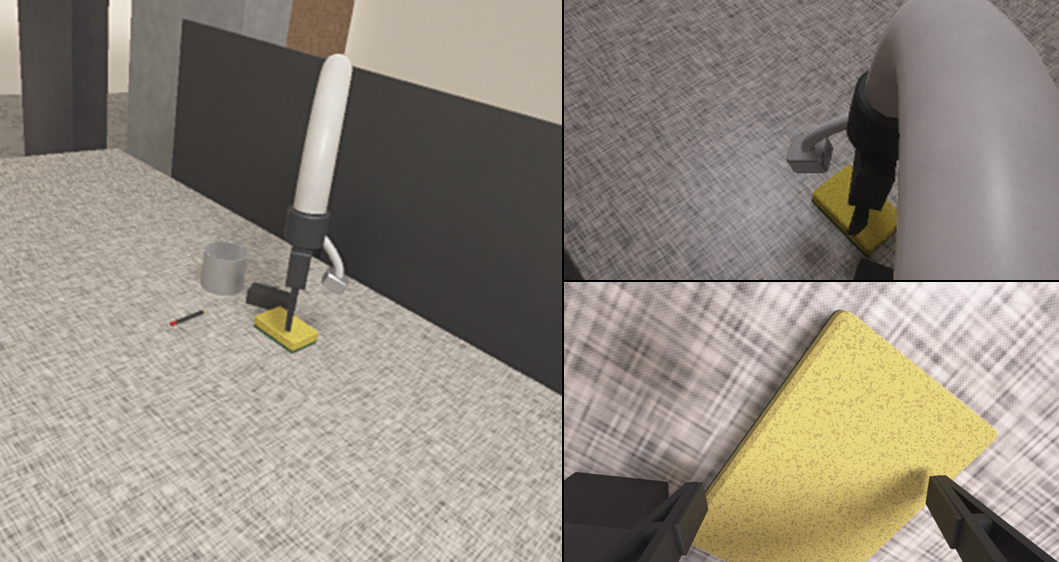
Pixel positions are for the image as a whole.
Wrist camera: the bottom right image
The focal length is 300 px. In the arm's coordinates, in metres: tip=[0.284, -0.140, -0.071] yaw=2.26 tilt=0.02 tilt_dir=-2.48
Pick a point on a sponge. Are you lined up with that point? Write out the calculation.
Sponge: at (839, 455)
Where the gripper would land: (815, 481)
Error right in the image ≈ 0.008 m
Error up in the image ≈ 0.010 m
Image right, in the arm's axes = (cos(yaw), sin(yaw)) = (cos(2.26), sin(2.26)) = (-0.636, 0.772)
Image up, in the arm's axes = (-sin(yaw), cos(yaw)) = (-0.772, -0.636)
Move = error right * image right + error up * image up = 0.008 * (-0.636, 0.772) + 0.010 * (-0.772, -0.636) = (-0.013, 0.000) m
New position = tip + move = (0.284, -0.140) + (-0.013, 0.000) = (0.271, -0.140) m
Distance to move = sqrt((-0.013)^2 + 0.000^2) = 0.013 m
Lined up (within 0.02 m)? 0.013 < 0.02, so yes
